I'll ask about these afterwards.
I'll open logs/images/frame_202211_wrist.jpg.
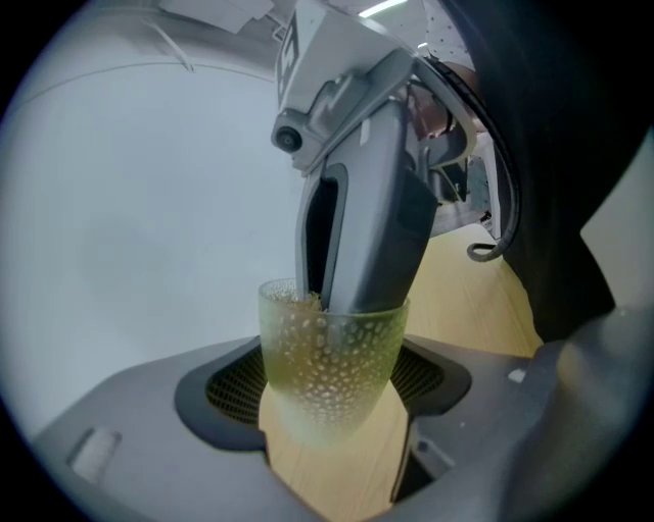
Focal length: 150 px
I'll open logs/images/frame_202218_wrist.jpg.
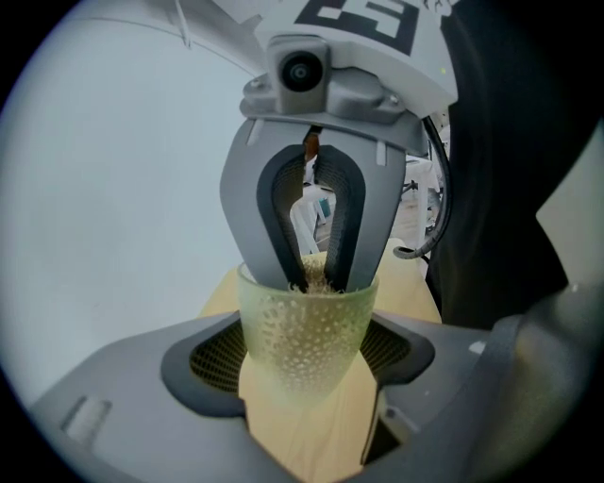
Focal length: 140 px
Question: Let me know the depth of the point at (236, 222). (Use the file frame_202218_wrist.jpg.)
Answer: 7.5 cm

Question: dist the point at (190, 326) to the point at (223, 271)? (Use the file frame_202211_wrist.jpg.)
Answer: 17.9 cm

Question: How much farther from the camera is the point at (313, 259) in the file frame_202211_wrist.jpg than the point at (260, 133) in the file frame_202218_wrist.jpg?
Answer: 3.9 cm

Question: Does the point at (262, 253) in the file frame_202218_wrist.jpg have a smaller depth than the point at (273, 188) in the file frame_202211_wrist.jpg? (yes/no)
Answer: yes

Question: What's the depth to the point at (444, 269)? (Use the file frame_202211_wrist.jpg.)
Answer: 25.2 cm

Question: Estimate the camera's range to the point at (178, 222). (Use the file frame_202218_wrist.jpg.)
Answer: 38.1 cm

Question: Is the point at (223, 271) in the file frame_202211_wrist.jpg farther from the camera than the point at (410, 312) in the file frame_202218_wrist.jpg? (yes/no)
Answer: yes

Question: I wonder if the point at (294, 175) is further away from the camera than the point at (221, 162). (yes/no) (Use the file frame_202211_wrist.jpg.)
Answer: yes

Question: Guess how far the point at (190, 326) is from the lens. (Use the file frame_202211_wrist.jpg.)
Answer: 28.7 cm

